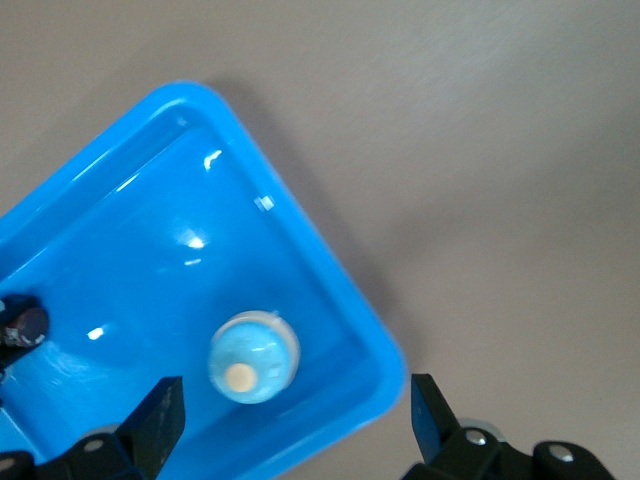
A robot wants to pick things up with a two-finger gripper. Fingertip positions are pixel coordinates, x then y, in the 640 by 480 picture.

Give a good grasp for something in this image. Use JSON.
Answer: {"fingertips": [[206, 320], [307, 380]]}

